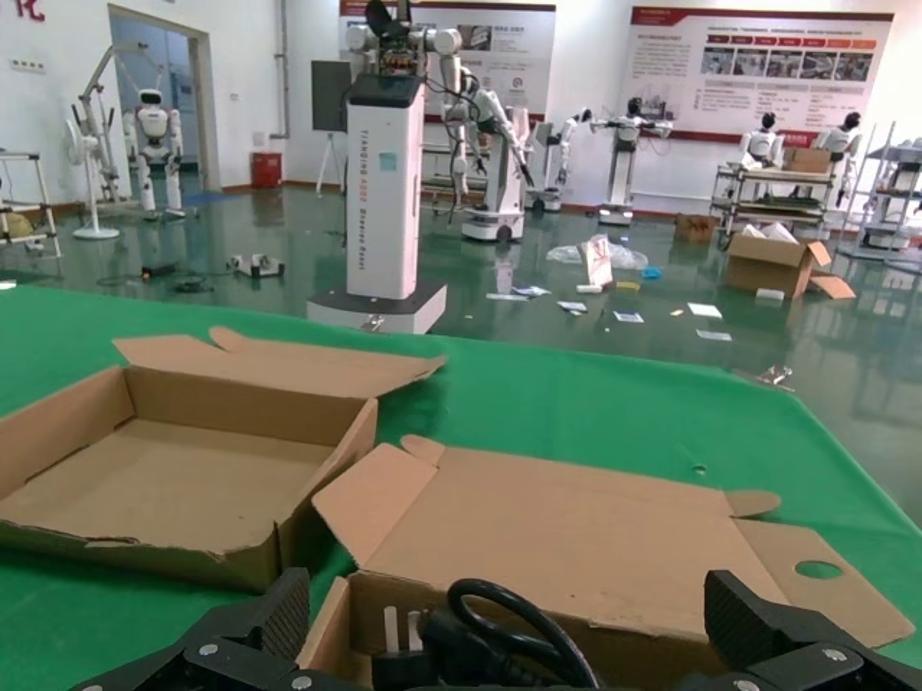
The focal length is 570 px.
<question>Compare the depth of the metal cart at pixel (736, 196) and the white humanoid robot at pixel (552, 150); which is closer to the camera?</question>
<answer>metal cart</answer>
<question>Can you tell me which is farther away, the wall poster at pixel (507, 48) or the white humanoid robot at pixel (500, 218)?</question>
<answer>wall poster</answer>
